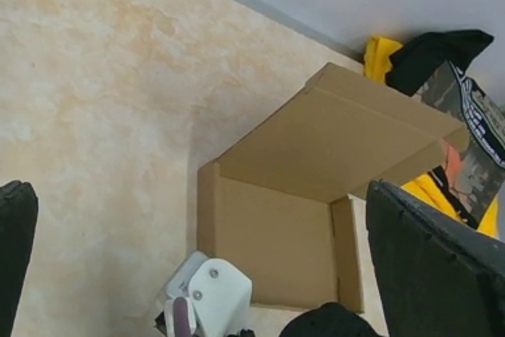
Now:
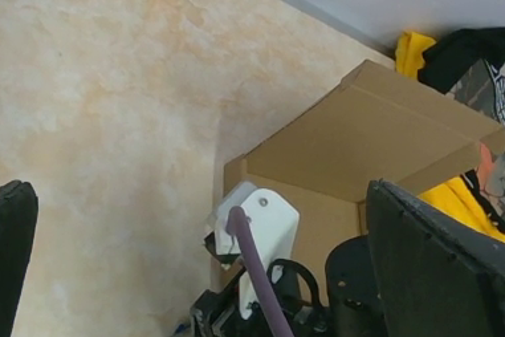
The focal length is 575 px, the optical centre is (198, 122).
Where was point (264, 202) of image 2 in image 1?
moved
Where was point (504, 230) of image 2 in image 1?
[473, 226]
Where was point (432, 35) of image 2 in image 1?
[399, 39]
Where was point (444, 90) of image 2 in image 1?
[411, 92]
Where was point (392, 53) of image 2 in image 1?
[361, 58]
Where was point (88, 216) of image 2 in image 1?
[63, 222]
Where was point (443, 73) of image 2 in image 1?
[409, 76]
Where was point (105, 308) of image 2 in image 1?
[82, 311]
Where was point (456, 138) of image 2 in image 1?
[423, 138]
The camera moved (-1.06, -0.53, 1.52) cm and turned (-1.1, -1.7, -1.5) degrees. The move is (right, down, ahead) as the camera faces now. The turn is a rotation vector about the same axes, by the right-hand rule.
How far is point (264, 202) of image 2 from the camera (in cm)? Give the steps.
In image 1: it moved, so can't triangulate
Depth by eye ≈ 37.4 cm
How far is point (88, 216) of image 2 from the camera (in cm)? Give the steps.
In image 1: (63, 222)
Lens distortion: small
With the camera's turn undone = (63, 222) rotated by (1.1, 1.7, 1.5) degrees = (79, 207)
Parallax in x = 79 - 88 = -9 px, too small to triangulate
Depth by eye ≈ 47.8 cm
